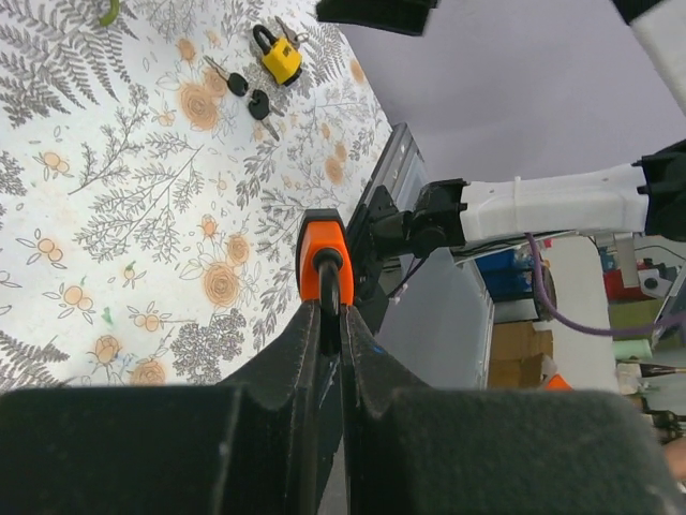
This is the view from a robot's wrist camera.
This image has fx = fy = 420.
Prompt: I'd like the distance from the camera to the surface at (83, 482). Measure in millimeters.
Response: 29 mm

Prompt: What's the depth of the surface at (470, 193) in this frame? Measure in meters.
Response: 0.525 m

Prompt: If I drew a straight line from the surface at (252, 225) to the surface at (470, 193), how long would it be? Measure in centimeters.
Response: 27.4 cm

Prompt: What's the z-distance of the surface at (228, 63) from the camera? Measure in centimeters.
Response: 44.5 cm

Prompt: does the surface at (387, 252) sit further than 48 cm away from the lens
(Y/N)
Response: Y

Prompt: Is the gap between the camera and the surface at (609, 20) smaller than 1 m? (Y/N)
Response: Y

